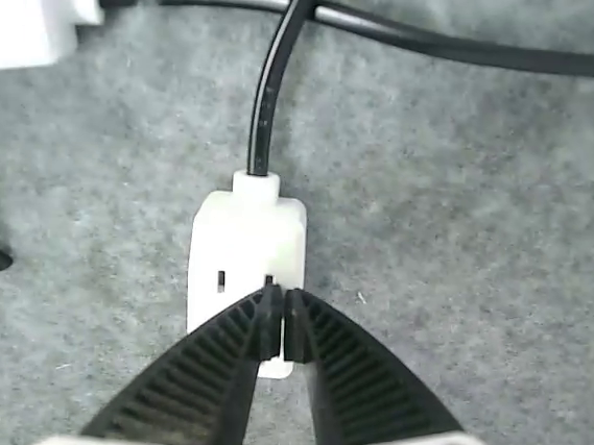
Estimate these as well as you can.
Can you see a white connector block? Yes
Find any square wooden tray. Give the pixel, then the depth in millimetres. This photo doesn't show any square wooden tray.
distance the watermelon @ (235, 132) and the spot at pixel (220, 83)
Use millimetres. This image doesn't seem to have a watermelon in it.
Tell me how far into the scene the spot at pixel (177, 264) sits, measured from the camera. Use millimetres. The depth is 144 mm.
